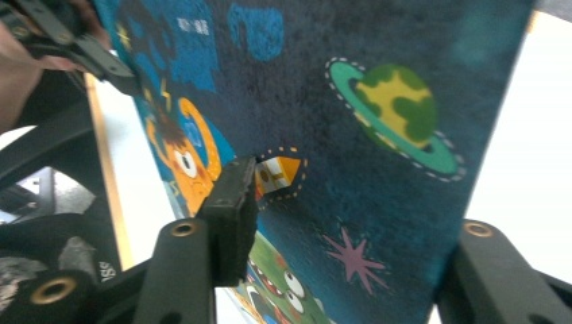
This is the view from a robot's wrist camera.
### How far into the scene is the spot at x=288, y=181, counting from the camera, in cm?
9.5 cm from the camera.

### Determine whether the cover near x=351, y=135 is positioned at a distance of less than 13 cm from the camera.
Yes.

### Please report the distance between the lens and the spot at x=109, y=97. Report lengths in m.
It's about 0.473 m away.

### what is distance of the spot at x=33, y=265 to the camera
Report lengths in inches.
It's 14.3 in away.

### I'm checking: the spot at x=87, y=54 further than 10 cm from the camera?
Yes.

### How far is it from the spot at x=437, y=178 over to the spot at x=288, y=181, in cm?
It's about 5.0 cm.

